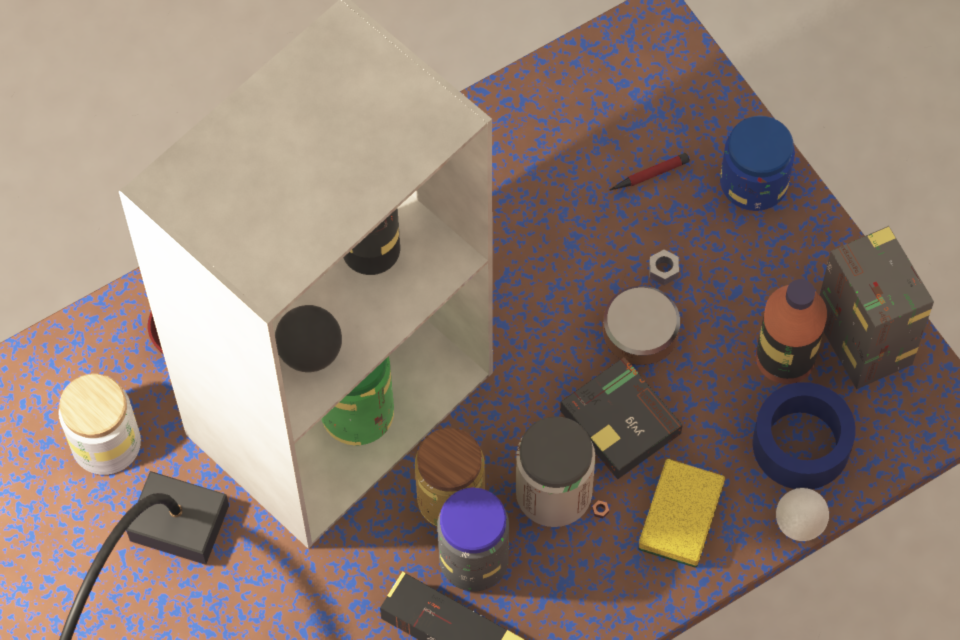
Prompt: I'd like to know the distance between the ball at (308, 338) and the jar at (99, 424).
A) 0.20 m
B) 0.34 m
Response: B

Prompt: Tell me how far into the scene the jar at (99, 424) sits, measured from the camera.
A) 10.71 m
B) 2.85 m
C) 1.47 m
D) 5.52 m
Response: B

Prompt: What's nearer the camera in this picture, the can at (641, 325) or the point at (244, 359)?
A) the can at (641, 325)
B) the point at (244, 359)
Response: B

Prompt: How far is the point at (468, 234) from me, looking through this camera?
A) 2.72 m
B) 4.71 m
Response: A

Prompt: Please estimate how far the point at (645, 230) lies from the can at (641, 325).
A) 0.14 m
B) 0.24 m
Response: A

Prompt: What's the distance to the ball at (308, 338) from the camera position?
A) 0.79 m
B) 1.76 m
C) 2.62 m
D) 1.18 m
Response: C

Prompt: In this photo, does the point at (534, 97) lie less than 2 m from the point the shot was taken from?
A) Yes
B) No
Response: B

